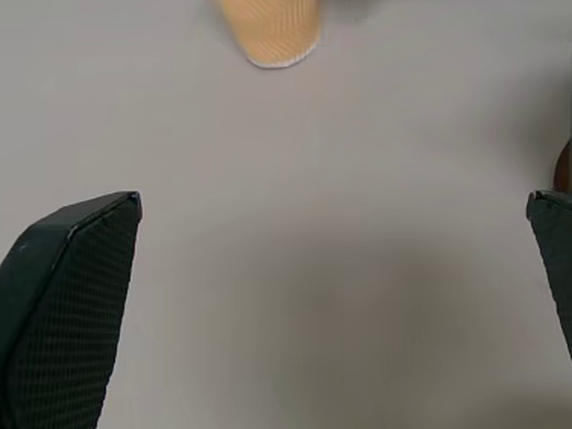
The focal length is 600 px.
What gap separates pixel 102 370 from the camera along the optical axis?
0.276 feet

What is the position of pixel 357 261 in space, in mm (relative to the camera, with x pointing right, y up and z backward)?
(34, -22, -292)

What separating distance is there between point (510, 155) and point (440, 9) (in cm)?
11.7

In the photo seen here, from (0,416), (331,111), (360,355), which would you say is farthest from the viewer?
(331,111)

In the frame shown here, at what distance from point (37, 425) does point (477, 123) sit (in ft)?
0.929

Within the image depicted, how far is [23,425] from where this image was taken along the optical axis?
0.064m

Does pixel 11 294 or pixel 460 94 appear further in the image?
pixel 460 94

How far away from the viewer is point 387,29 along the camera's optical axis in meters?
0.367

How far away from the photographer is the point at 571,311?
0.307 feet

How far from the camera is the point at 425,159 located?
30.9 cm

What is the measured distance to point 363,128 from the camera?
1.102ft

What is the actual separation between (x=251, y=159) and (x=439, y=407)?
0.563ft

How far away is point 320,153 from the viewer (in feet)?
1.103

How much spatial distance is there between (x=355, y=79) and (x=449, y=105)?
0.201 feet

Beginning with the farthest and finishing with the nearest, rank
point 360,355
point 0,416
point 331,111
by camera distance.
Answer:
point 331,111 > point 360,355 > point 0,416

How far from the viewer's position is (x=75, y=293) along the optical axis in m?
0.074

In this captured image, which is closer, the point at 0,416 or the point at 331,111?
the point at 0,416

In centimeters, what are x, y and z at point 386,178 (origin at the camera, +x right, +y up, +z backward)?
(5.2, 1.9, -31.3)

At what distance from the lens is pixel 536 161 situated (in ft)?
0.940

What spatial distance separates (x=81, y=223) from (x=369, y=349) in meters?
0.205

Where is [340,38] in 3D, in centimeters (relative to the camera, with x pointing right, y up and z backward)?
(3.5, 11.3, -37.7)

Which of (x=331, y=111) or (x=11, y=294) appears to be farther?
(x=331, y=111)

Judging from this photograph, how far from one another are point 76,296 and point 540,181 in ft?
0.828
